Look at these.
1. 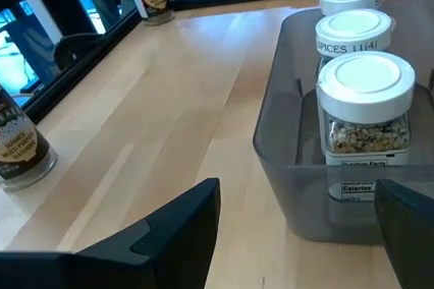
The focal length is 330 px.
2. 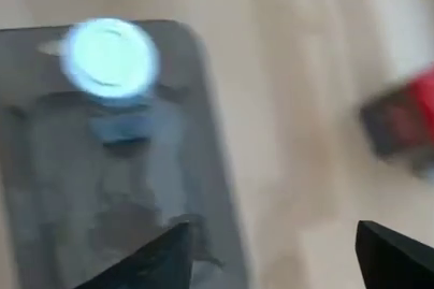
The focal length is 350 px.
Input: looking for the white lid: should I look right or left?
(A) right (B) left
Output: (B)
